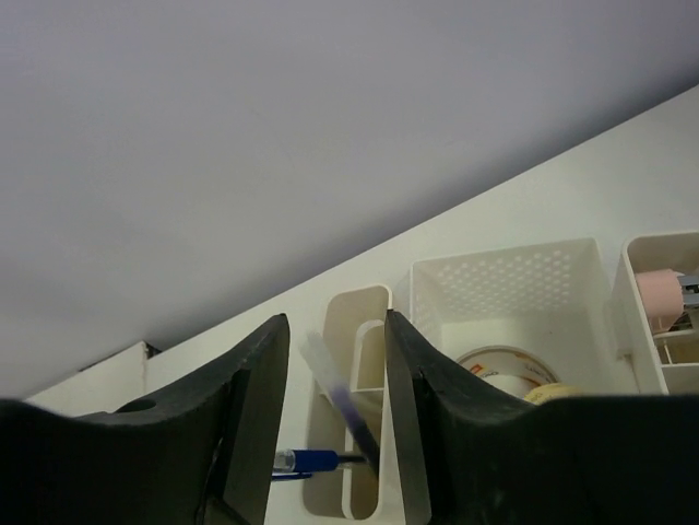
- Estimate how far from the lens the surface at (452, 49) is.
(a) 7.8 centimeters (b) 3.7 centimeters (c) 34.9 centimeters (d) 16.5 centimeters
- c
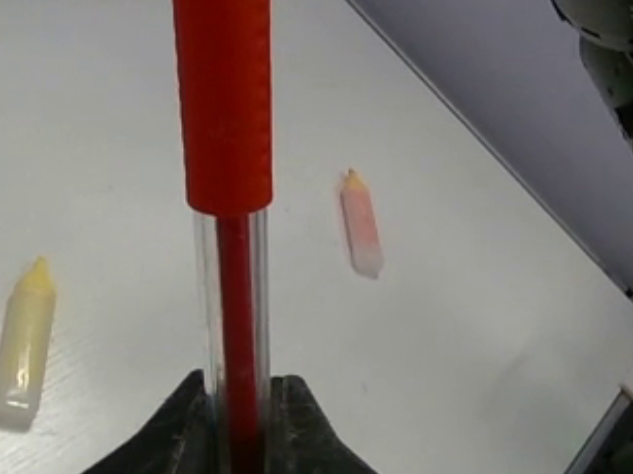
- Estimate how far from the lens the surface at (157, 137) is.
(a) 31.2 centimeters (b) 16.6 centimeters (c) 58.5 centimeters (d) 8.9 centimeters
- c
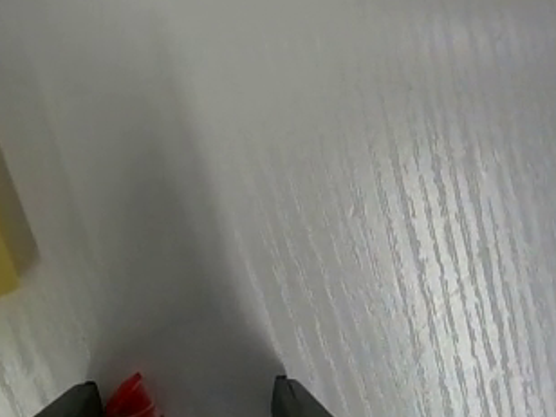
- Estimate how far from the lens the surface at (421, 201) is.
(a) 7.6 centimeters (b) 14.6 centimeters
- b
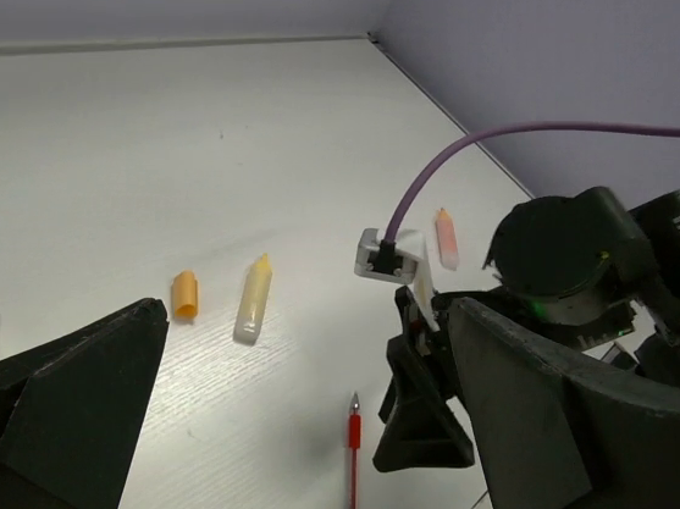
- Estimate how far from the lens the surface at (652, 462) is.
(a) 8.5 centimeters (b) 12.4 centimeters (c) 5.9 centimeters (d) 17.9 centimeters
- c
